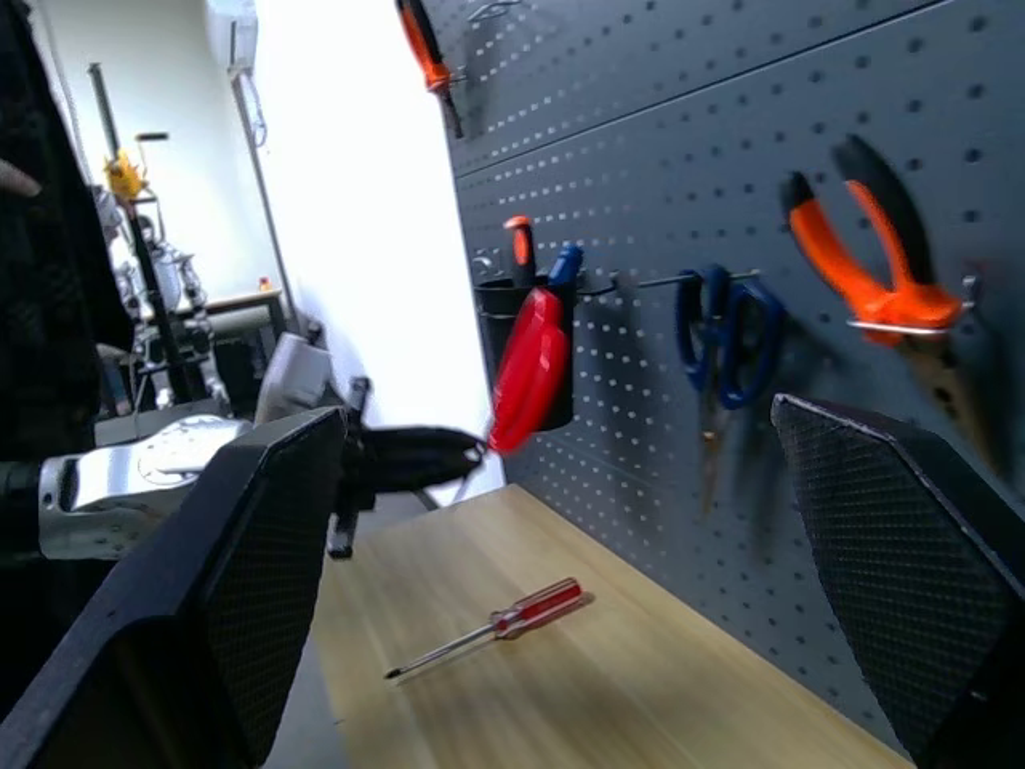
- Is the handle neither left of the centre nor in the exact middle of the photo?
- Yes
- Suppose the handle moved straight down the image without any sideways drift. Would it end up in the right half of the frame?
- Yes
